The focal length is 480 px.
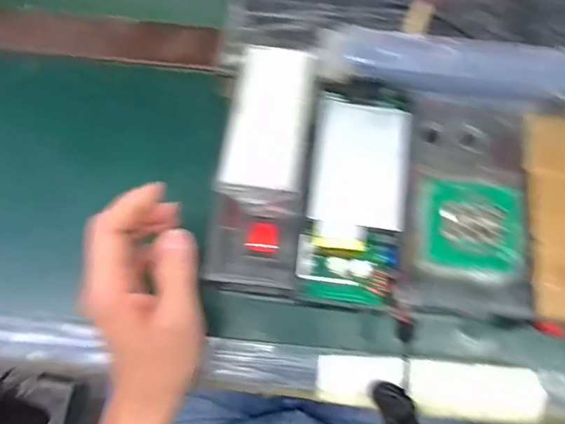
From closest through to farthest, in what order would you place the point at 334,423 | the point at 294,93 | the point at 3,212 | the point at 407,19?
the point at 294,93
the point at 407,19
the point at 334,423
the point at 3,212

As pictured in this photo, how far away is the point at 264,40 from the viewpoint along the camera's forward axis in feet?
1.504

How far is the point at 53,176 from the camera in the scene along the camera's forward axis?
25.28 inches

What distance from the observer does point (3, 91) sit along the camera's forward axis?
564 millimetres

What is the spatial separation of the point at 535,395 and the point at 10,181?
0.618 metres

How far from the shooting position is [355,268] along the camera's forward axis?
1.051ft

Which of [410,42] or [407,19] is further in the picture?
[407,19]

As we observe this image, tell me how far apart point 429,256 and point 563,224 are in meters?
0.109

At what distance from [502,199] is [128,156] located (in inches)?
19.79

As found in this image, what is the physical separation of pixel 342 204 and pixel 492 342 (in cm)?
19.9

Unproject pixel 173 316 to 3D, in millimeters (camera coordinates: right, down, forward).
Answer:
(-72, 70, 326)

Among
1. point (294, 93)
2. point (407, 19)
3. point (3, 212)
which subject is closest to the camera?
point (294, 93)

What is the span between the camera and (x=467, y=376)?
0.397m

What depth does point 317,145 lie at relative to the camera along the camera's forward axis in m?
0.347

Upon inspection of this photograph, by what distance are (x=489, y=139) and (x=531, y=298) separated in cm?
12.8

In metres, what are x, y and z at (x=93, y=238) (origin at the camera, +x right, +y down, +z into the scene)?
(-0.128, 0.018, 0.332)

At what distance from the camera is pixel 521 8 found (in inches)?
18.01

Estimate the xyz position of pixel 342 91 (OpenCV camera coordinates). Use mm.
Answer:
(48, -93, 370)

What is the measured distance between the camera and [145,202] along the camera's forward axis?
1.157 feet

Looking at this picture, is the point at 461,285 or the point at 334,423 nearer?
the point at 461,285

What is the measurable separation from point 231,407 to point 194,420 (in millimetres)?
43

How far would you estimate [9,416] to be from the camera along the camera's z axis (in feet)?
2.251

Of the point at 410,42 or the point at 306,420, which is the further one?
the point at 306,420
